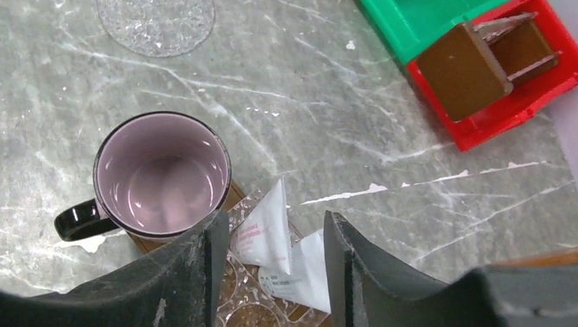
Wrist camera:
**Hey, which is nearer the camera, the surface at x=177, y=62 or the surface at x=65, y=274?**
surface at x=65, y=274

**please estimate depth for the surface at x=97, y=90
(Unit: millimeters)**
369

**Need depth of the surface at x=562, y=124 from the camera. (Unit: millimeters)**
491

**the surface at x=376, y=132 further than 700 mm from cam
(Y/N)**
N.

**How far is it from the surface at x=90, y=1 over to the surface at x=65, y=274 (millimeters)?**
276

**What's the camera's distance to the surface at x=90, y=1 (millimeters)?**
394

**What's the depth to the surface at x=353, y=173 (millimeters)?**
409

